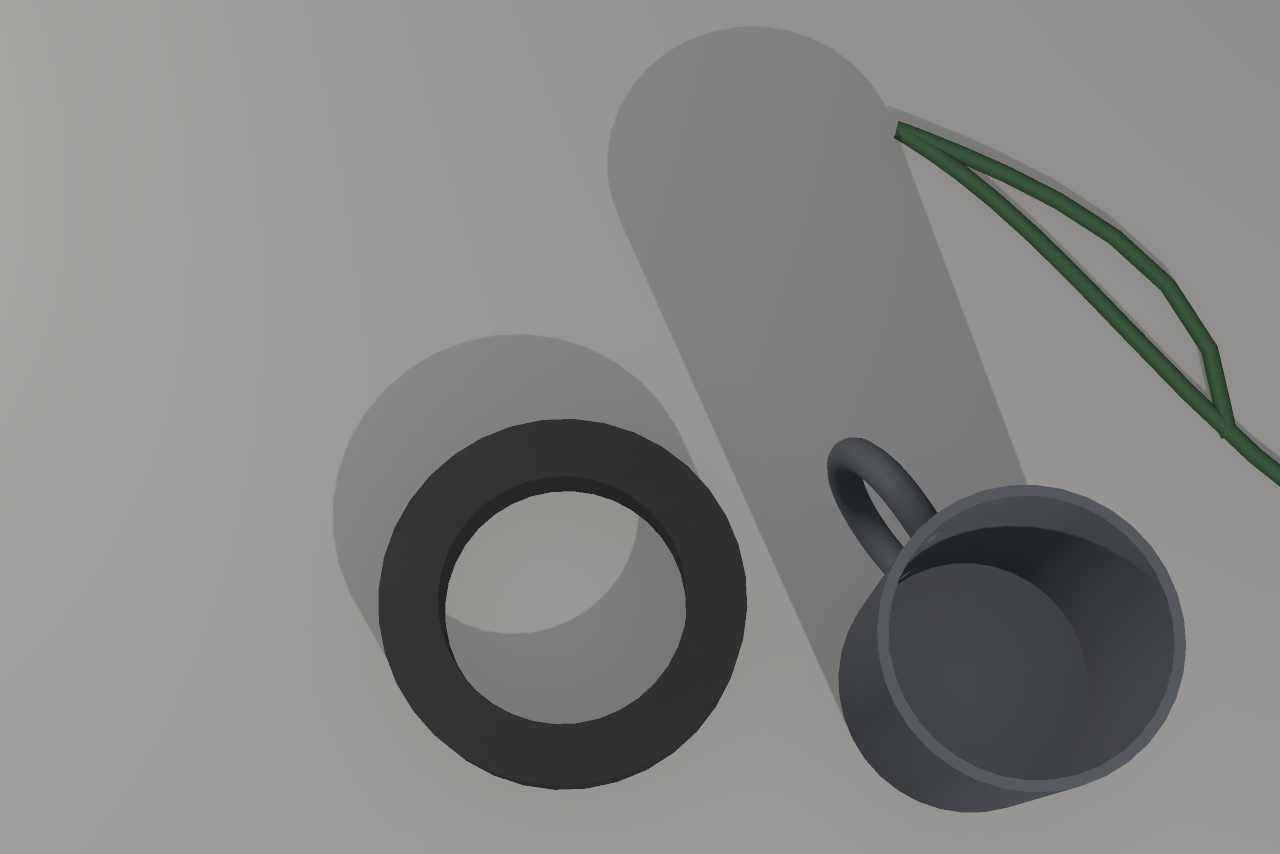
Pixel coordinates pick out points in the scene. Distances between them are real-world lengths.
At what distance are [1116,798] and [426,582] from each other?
22.3cm

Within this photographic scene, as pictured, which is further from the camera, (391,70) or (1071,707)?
(391,70)

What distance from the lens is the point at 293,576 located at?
67.1cm

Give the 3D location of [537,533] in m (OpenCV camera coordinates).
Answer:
(-0.033, 0.034, 0.674)

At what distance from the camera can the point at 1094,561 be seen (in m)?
0.60

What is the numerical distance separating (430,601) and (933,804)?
0.17 meters

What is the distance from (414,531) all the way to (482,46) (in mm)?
172

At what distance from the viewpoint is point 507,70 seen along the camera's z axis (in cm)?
70.9

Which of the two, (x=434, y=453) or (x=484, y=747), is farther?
(x=434, y=453)

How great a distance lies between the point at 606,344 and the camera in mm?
688

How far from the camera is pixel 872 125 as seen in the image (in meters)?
0.70

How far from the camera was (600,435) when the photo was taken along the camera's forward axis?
0.66 meters

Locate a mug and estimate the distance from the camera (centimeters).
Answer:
(1001, 639), 66.2 centimeters

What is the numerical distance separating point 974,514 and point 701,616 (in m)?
0.10

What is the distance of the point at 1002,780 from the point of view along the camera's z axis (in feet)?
1.78

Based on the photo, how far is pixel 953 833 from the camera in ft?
2.14

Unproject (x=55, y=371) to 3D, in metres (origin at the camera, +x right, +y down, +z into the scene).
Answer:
(-0.189, -0.018, 0.687)
